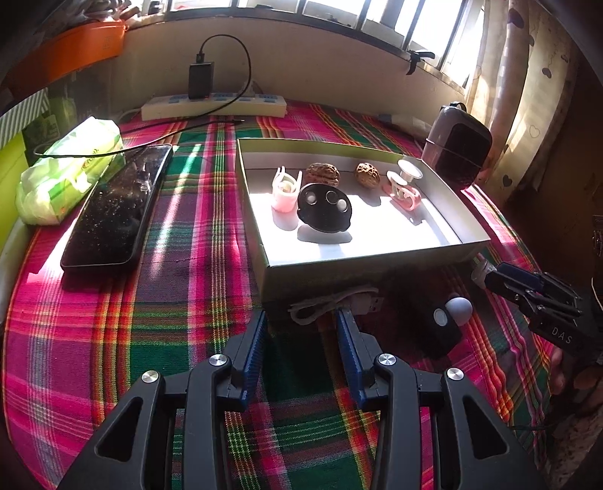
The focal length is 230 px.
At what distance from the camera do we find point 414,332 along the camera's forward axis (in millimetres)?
142

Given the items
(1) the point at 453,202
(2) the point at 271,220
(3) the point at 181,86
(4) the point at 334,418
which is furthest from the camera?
(3) the point at 181,86

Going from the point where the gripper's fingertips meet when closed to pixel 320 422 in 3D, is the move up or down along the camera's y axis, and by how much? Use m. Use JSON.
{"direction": "down", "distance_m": 0.053}

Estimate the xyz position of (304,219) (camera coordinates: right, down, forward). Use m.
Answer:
(0.002, -0.027, 0.175)

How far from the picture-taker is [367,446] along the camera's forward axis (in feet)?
0.303

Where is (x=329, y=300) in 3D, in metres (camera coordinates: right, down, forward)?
(0.017, 0.026, 0.136)

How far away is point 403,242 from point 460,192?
268 mm

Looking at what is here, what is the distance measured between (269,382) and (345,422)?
1.89 inches

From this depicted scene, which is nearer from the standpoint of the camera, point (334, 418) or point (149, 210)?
point (334, 418)

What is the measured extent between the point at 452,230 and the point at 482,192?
31.0cm

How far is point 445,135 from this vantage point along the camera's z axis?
0.262 metres

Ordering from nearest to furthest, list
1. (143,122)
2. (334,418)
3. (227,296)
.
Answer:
1. (334,418)
2. (227,296)
3. (143,122)

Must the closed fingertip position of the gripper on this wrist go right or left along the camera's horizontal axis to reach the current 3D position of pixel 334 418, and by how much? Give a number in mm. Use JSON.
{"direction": "right", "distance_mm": 18}

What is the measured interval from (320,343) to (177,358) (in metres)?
0.083

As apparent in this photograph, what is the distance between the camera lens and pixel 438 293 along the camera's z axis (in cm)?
17.3

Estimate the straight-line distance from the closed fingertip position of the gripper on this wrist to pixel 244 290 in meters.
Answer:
0.038

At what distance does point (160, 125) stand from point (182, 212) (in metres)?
0.229

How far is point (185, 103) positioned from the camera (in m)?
0.285

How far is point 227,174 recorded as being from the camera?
0.209m

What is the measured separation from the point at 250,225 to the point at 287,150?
0.385 ft

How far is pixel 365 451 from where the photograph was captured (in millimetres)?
91

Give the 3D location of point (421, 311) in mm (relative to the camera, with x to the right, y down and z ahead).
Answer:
(78, 36, 133)

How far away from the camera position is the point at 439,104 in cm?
49.1

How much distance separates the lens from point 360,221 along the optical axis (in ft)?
0.669

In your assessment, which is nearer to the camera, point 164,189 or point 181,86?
point 164,189

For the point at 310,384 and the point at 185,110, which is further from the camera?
the point at 185,110

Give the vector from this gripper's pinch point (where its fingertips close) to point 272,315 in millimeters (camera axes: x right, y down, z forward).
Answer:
(-17, 0, 3)
